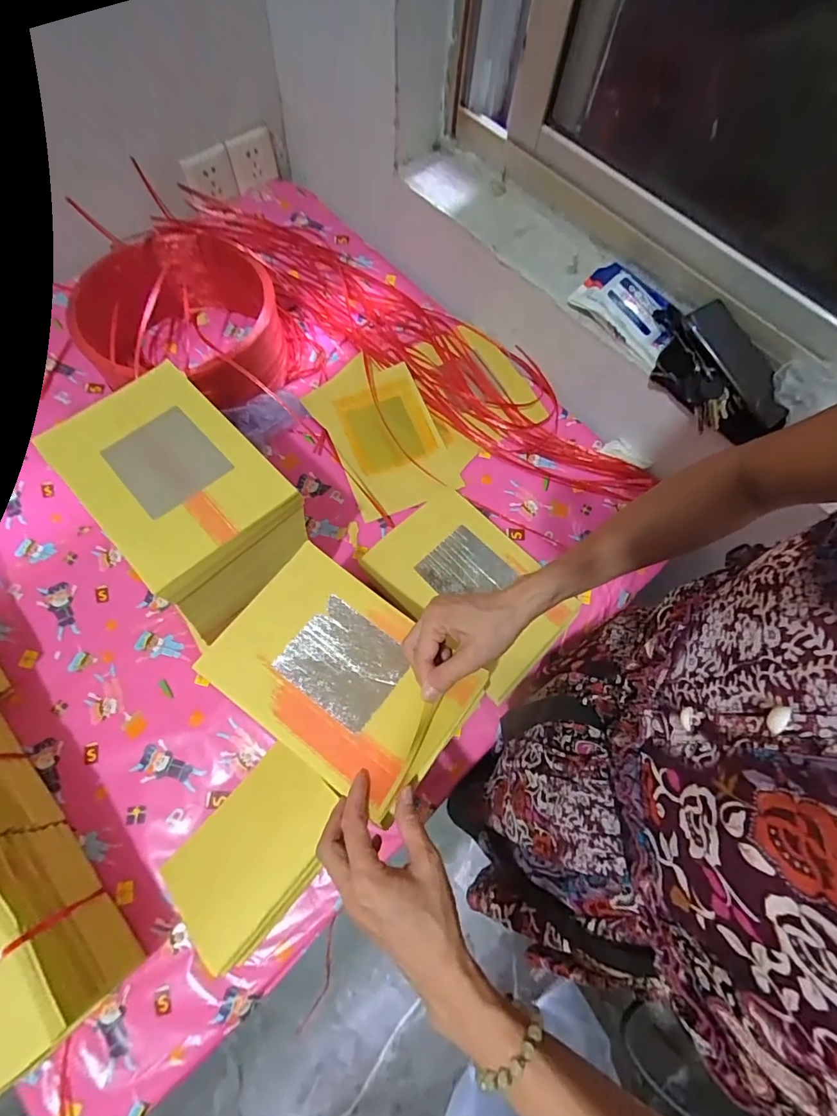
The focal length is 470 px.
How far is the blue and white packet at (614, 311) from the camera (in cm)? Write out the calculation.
Edges: (588, 276), (668, 344)
Physical span ≈ 14.1 cm
Span in the image = √((668 - 588)² + (344 - 276)²) = 105 px
Depth = focal length × physical span / span in the image = 470 × 14.1 / 105 = 63.1 cm
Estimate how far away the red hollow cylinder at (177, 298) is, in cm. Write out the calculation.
Edges: (66, 323), (282, 323)
Physical span ≈ 31.5 cm
Span in the image = 282 - 66 = 216 px
Depth = focal length × physical span / span in the image = 470 × 31.5 / 216 = 68.5 cm
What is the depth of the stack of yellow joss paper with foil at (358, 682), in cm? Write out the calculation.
Edges: (242, 609), (434, 763)
Physical span ≈ 23.1 cm
Span in the image = √((434 - 242)² + (763 - 609)²) = 246 px
Depth = focal length × physical span / span in the image = 470 × 23.1 / 246 = 44.1 cm
